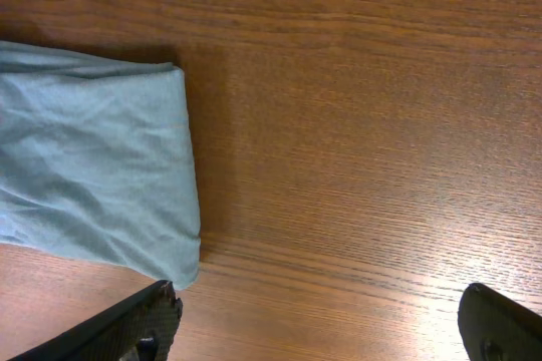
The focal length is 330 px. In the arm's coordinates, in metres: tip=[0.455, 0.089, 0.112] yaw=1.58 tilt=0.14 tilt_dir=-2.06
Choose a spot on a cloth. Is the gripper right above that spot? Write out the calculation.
Cloth: at (98, 201)
Going straight down, the gripper lands at: (343, 168)
Error right in the picture ~ -0.165 m
Error up in the picture ~ -0.026 m
Picture right, in the arm's axes = (cos(yaw), sin(yaw)) = (cos(1.58), sin(1.58)) = (-0.009, 1.000)
Picture up, in the arm's axes = (-sin(yaw), cos(yaw)) = (-1.000, -0.009)
Move = error right * picture right + error up * picture up = -0.165 * (-0.009, 1.000) + (-0.026) * (-1.000, -0.009) = (0.027, -0.165) m
New position = tip + move = (0.455, 0.089) + (0.027, -0.165) = (0.482, -0.076) m
Length of the move = sqrt(0.027**2 + (-0.165)**2) = 0.167 m
Lined up (within 0.02 m)? 0.167 >= 0.02, so no
